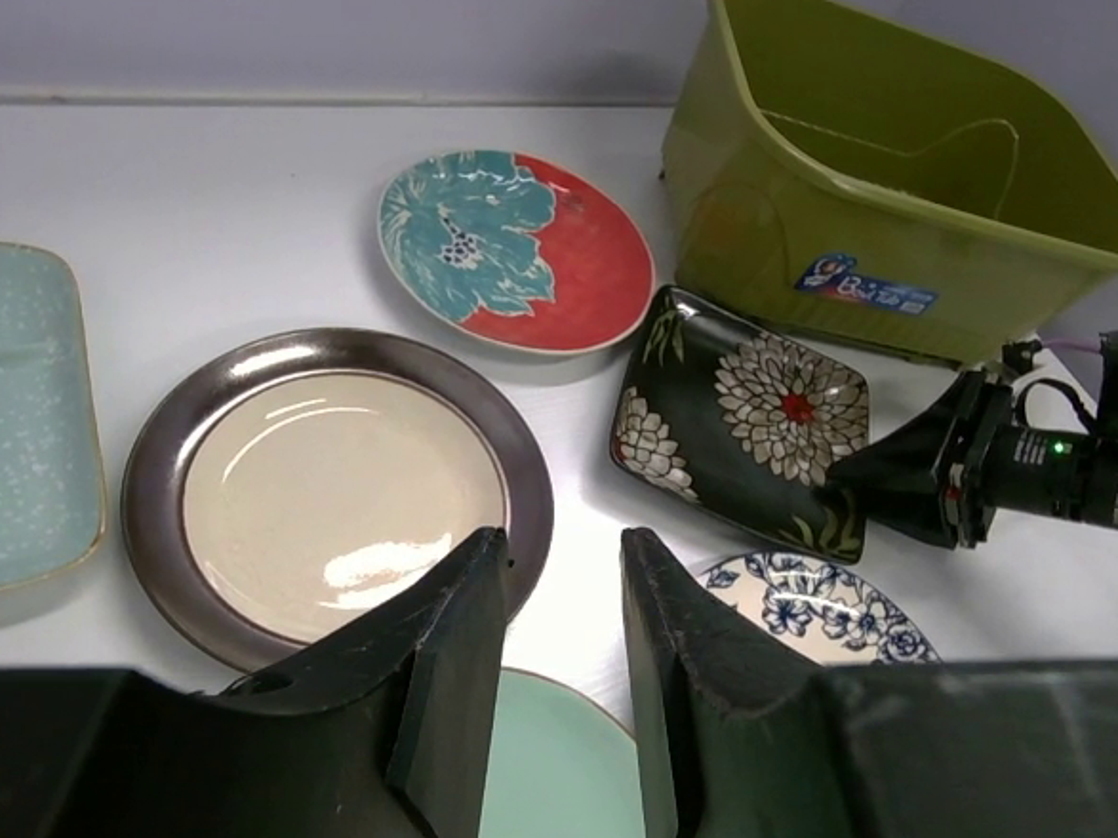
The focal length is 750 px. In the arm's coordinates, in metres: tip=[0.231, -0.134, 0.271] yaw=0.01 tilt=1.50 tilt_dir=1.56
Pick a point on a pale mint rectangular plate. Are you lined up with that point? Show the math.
Pale mint rectangular plate: pixel (40, 486)
Spot straight below the gripper: (410, 788)
Offset right in the image ≈ -0.200 m
Offset up in the image ≈ 0.127 m
Image right, in the arm's axes = (cos(yaw), sin(yaw)) = (cos(0.01), sin(0.01)) = (1.000, 0.010)
Image up, in the arm's axes = (-sin(yaw), cos(yaw)) = (-0.010, 1.000)
Move = offset right × image right + offset up × image up = -0.200 × (1.000, 0.010) + 0.127 × (-0.010, 1.000) = (-0.201, 0.125) m
New position = tip + move = (0.231, -0.134) + (-0.201, 0.125) = (0.030, -0.009) m
Distance to move = √((-0.201)² + 0.125²) = 0.237 m
Lined up (within 0.02 m)? 0.237 ≥ 0.02, so no
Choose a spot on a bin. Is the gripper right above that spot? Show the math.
Bin: pixel (878, 189)
Spot straight below the gripper: (410, 788)
Offset right in the image ≈ 0.240 m
Offset up in the image ≈ 0.350 m
Image right, in the arm's axes = (cos(yaw), sin(yaw)) = (cos(0.01), sin(0.01)) = (1.000, 0.010)
Image up, in the arm's axes = (-sin(yaw), cos(yaw)) = (-0.010, 1.000)
Move = offset right × image right + offset up × image up = 0.240 × (1.000, 0.010) + 0.350 × (-0.010, 1.000) = (0.236, 0.352) m
New position = tip + move = (0.231, -0.134) + (0.236, 0.352) = (0.467, 0.218) m
Distance to move = √(0.236² + 0.352²) = 0.424 m
Lined up (within 0.02 m)? 0.424 ≥ 0.02, so no
